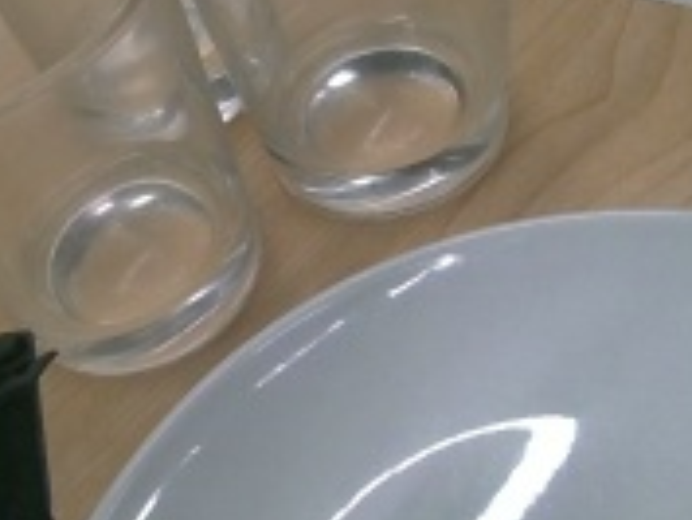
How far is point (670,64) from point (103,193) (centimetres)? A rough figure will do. It comes to 15 cm.
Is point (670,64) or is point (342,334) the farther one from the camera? Point (670,64) is the more distant one.
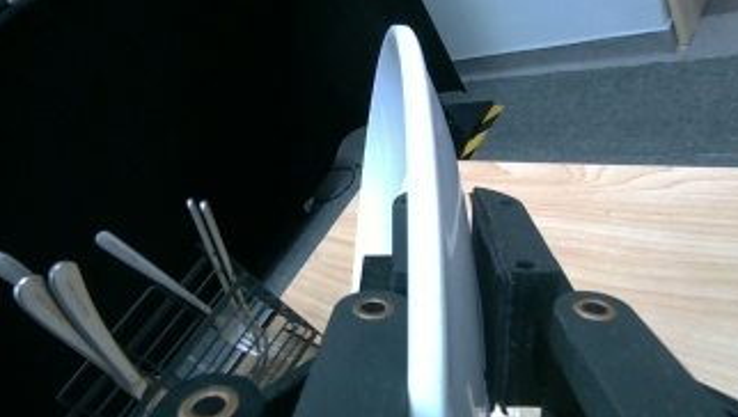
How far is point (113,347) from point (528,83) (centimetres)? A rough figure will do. It comes to 159 cm.
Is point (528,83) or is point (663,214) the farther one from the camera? Point (528,83) is the more distant one.
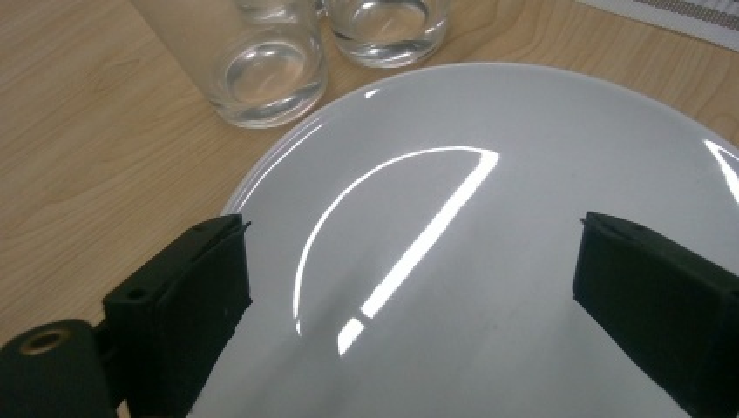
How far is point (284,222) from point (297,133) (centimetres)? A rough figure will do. It comes to 4 cm.
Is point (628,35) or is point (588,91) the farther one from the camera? Point (628,35) is the more distant one.
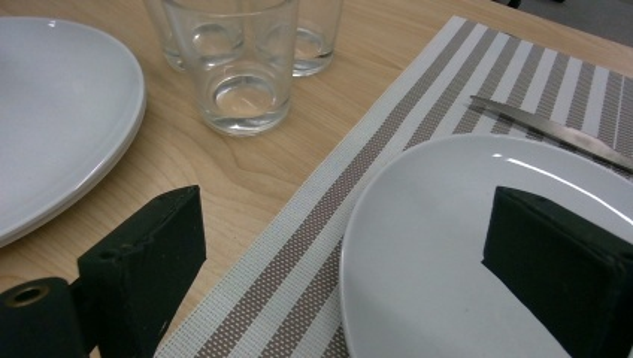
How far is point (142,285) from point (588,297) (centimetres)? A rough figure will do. It comes to 9 cm.
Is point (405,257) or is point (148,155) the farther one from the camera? Point (148,155) is the more distant one.
